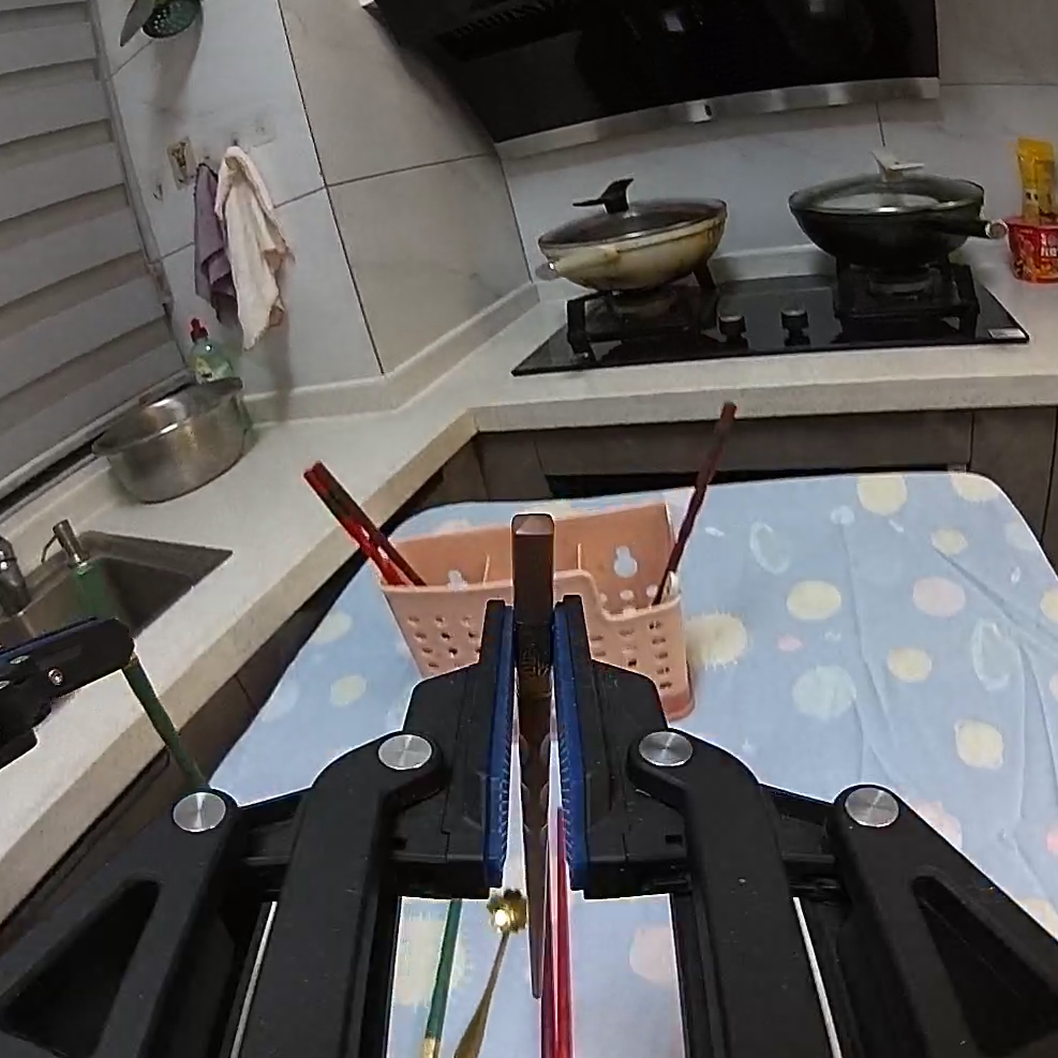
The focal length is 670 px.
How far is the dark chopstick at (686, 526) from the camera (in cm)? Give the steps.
Physical size ≈ 13.3 cm
Endpoints: (659, 603), (732, 402)
Size in pixels = √((732 - 659)² + (603 - 402)²) = 214 px
Distance = focal length × physical size / size in pixels = 670 × 13.3 / 214 = 41.6 cm
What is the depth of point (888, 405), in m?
0.710
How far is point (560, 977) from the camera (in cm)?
26.9
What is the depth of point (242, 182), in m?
0.894
